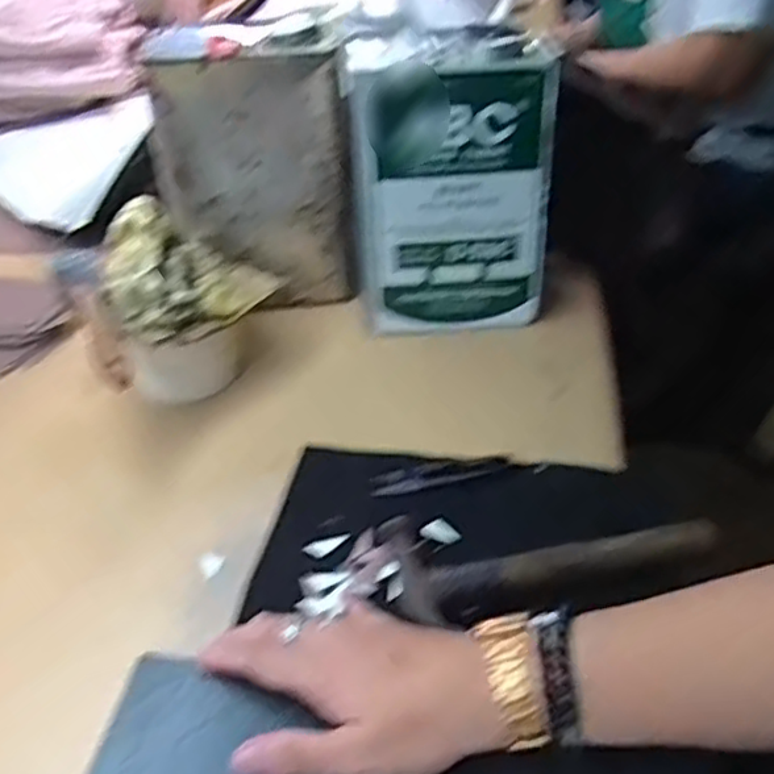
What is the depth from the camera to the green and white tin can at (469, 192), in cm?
67.4
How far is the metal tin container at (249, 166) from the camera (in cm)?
71.6
